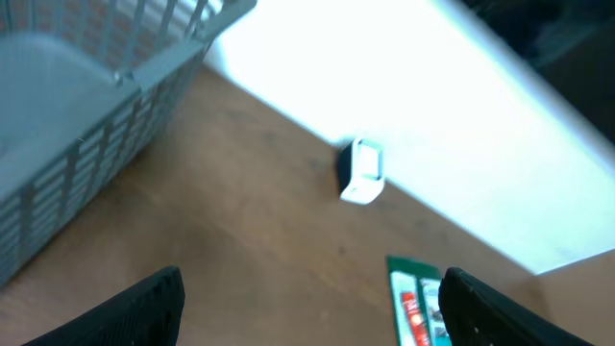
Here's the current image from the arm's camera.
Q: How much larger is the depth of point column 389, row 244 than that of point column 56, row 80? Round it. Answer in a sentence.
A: Along the optical axis, point column 389, row 244 lies beyond point column 56, row 80 by 10 inches.
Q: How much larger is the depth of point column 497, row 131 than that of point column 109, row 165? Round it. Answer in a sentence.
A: Along the optical axis, point column 497, row 131 lies beyond point column 109, row 165 by 14 inches.
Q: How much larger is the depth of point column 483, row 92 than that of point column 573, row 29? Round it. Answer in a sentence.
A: Along the optical axis, point column 483, row 92 lies beyond point column 573, row 29 by 4 inches.
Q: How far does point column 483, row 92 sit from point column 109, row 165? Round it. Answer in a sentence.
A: Point column 483, row 92 lies at a distance from point column 109, row 165 of about 25 inches.
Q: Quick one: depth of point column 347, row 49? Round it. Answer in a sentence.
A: The depth of point column 347, row 49 is 24 inches.
